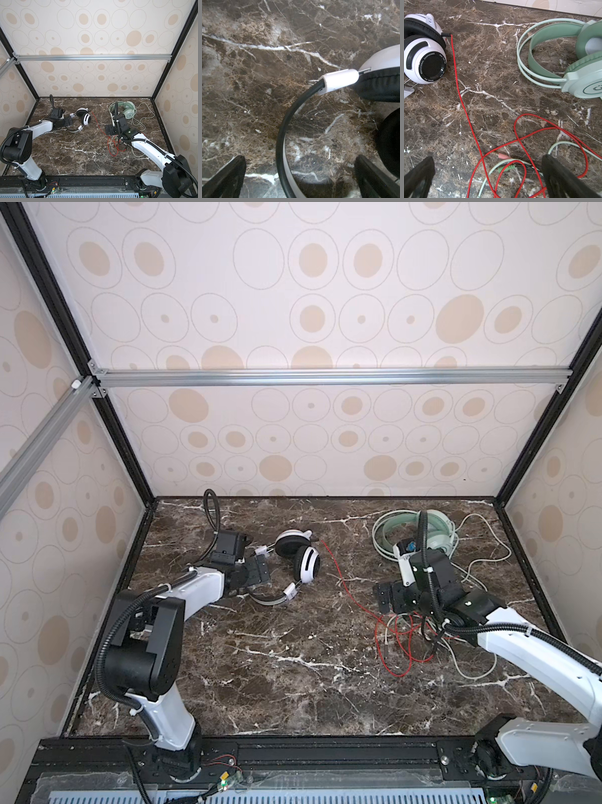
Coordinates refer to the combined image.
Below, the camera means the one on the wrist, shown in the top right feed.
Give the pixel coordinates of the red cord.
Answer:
(458,85)

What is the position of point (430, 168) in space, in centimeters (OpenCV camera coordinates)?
(-5.8, 5.3, 8.3)

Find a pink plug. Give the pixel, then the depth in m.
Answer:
(503, 156), 0.225 m

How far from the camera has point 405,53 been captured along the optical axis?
19.4 centimetres

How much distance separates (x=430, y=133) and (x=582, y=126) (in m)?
0.33

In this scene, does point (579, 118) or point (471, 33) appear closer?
point (579, 118)

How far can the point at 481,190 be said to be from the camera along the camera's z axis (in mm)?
204

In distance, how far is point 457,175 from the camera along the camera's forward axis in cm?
21.3

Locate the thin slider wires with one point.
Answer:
(405, 83)

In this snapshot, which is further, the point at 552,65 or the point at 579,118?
the point at 552,65

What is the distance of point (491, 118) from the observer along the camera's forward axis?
0.835ft

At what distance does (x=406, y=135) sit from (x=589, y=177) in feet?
1.26

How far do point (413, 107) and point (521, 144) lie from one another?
0.873 feet

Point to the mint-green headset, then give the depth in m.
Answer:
[598,82], 0.218 m

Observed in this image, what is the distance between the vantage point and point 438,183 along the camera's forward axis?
0.21 meters

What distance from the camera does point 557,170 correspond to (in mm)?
80

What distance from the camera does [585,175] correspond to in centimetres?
23.2

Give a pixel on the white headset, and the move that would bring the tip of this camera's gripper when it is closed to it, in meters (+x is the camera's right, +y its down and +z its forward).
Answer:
(423, 63), offset (-0.151, -0.118, 0.114)

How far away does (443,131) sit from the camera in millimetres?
237

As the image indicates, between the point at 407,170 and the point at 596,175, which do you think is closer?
the point at 407,170

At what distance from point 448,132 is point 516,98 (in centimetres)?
17.2

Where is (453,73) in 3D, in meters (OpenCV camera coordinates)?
(-0.136, -0.066, 0.287)

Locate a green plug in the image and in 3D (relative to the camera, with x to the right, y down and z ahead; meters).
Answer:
[508, 168], at (0.009, 0.126, 0.220)
